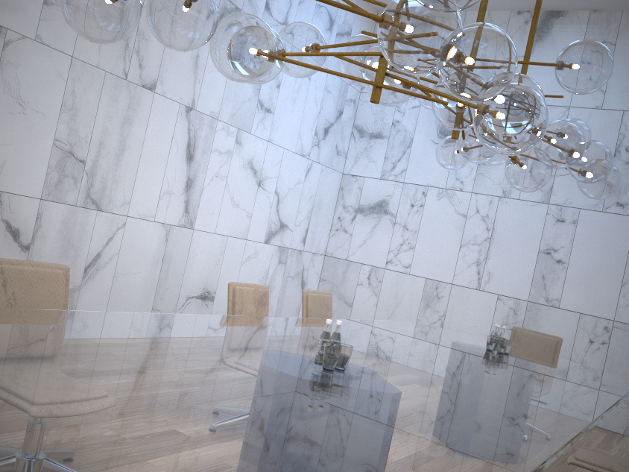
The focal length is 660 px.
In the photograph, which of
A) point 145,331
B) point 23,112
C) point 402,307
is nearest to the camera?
point 145,331

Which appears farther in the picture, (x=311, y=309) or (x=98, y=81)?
(x=98, y=81)

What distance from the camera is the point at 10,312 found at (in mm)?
2664

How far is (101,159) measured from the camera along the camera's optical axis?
6076mm

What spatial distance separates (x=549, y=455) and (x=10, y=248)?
183 inches

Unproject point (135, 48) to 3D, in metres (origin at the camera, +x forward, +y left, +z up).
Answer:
(6.18, 1.68, 1.77)

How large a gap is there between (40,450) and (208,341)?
1671 millimetres

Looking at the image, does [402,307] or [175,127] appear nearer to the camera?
[175,127]

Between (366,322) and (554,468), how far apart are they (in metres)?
1.95

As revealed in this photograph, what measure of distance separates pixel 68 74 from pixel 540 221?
19.0 feet

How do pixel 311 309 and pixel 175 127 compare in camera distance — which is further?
pixel 175 127

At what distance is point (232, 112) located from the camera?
7529 millimetres

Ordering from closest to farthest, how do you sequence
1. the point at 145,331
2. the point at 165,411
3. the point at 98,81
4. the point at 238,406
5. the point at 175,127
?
the point at 165,411
the point at 238,406
the point at 145,331
the point at 98,81
the point at 175,127

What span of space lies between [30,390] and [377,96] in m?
1.89

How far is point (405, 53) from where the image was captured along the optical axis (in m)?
2.17

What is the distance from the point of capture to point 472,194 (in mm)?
8876

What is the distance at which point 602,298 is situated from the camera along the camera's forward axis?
312 inches

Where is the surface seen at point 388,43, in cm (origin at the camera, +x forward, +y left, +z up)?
(220, -25, 64)

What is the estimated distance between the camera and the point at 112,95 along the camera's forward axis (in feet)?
19.8

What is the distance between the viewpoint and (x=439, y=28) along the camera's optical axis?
2.13m

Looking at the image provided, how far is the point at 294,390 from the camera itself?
2.42m

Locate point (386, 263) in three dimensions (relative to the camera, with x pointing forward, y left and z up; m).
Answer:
(9.37, -1.02, -0.39)

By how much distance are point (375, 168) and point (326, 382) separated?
23.6ft
